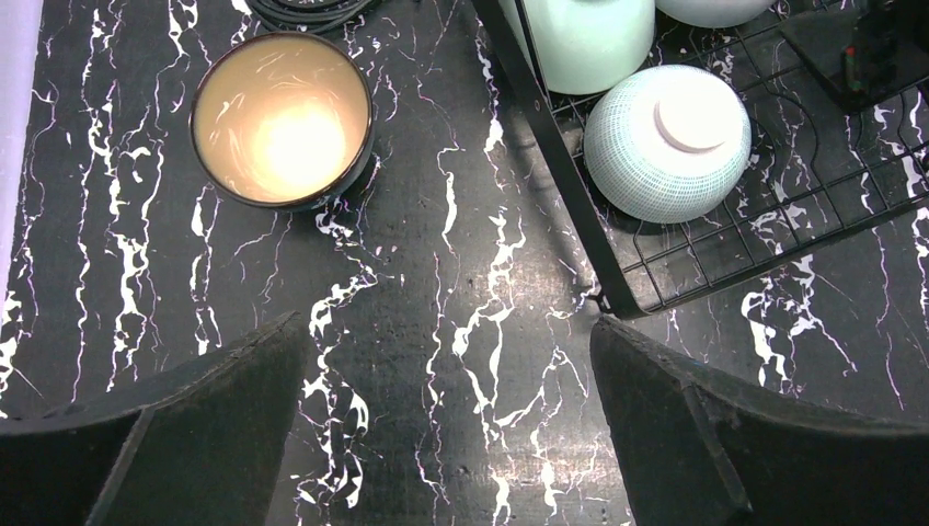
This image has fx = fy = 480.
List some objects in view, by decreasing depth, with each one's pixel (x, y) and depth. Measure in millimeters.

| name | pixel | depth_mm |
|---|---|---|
| black dish rack | [817, 175] | 359 |
| beige bowl | [281, 119] | 310 |
| white textured bowl | [667, 144] | 288 |

